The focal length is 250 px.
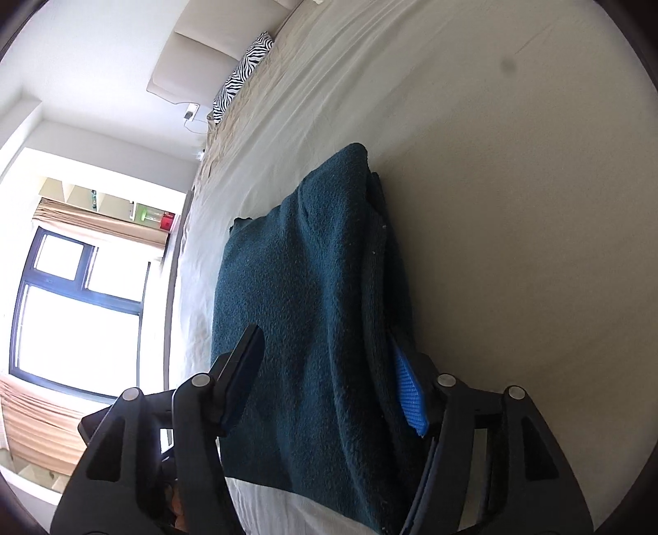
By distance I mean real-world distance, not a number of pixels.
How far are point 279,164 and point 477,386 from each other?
0.317 metres

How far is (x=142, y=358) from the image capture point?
2010mm

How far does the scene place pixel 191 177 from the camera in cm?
210.5

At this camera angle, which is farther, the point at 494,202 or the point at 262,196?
the point at 262,196

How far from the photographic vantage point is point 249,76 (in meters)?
0.998

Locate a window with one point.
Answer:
(78, 313)

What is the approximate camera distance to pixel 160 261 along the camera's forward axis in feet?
8.242

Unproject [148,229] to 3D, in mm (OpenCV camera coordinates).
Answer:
(-1941, -403, 2358)

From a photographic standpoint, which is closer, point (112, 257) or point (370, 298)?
point (370, 298)

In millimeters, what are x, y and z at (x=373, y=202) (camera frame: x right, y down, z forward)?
(31, -39, 153)

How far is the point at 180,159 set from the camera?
6.785 ft

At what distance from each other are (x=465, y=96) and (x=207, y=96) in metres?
1.888

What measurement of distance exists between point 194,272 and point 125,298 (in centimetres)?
251.9

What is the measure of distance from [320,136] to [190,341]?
483 mm

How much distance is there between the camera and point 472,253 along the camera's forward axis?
108 millimetres

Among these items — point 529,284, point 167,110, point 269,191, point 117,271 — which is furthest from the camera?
point 117,271

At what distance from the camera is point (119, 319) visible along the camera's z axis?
2103 millimetres

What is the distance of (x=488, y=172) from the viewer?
10.6 centimetres
